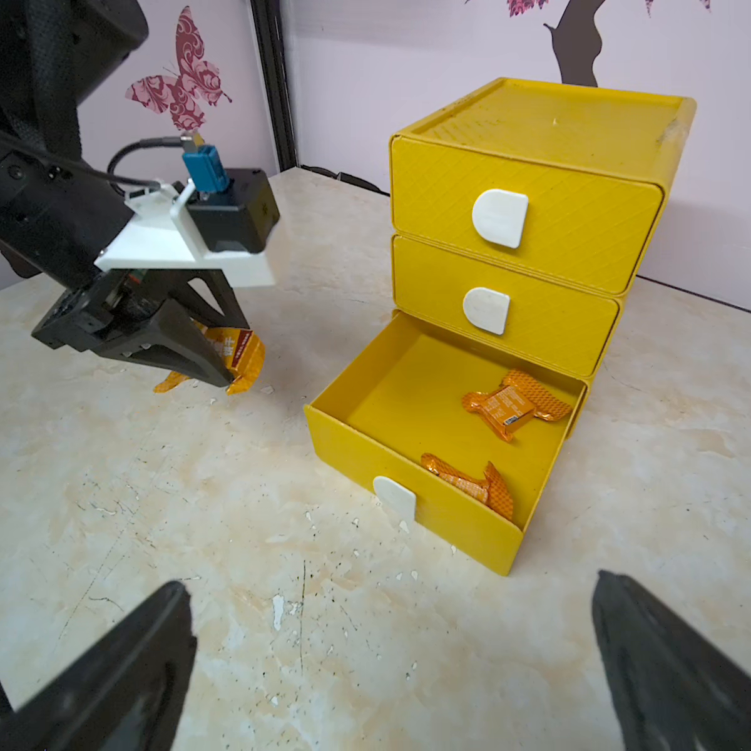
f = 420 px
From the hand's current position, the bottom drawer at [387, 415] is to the left.
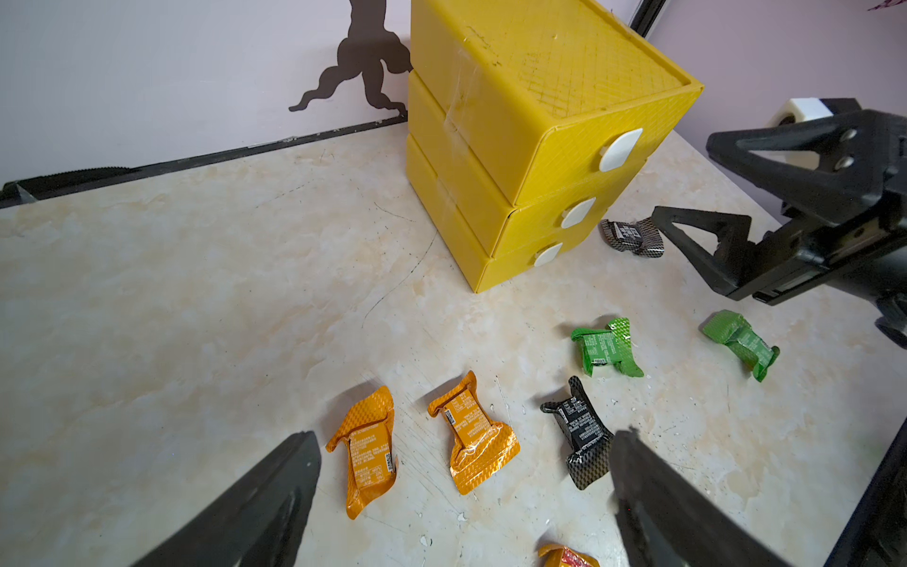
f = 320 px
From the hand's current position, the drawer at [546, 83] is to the right.
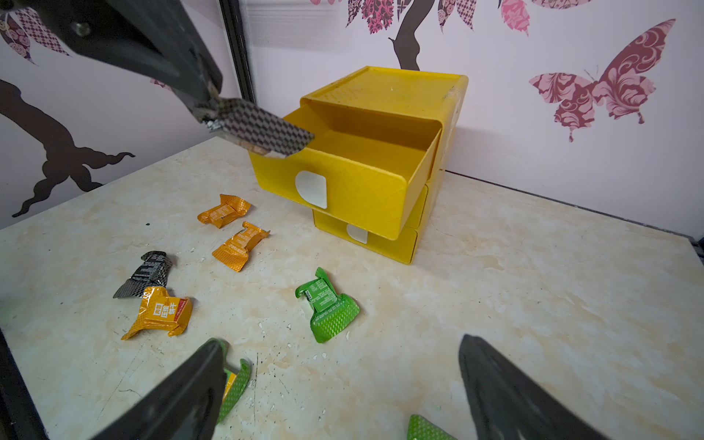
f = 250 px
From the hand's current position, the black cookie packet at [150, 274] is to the left.
